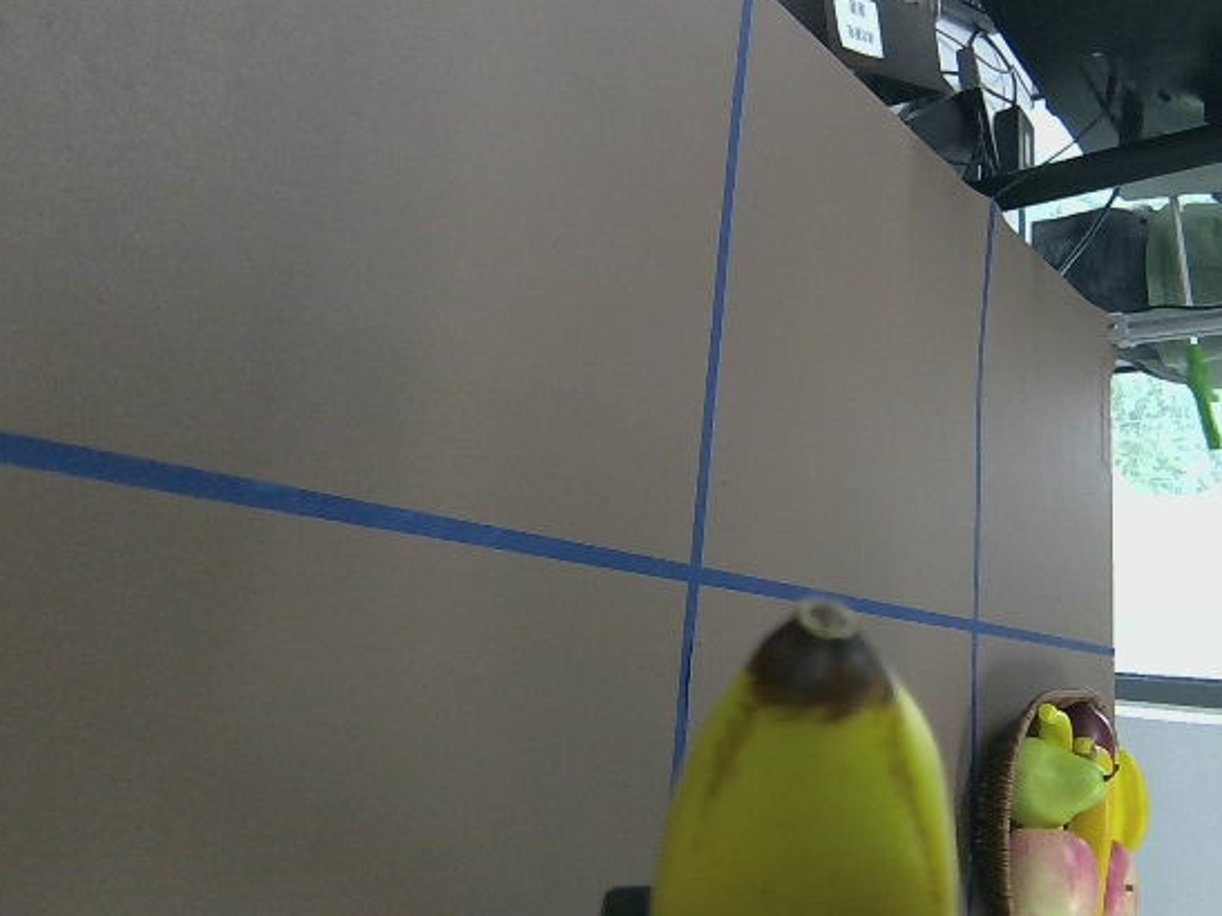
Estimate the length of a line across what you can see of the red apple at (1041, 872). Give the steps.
Real size ≈ 6.7 cm
Endpoints: (1010, 872), (1098, 872)
Apparent size = 1098 − 1010 = 88 px
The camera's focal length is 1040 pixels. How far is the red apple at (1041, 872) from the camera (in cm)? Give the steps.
Distance from the camera = focal length × real size / apparent size = 1040 × 6.7 / 88 = 79.2 cm
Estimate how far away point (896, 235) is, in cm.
83.7
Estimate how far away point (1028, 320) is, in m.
1.060
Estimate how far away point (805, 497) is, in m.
0.695
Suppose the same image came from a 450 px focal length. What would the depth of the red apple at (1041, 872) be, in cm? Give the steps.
Distance from the camera = focal length × real size / apparent size = 450 × 6.7 / 88 = 34.3 cm
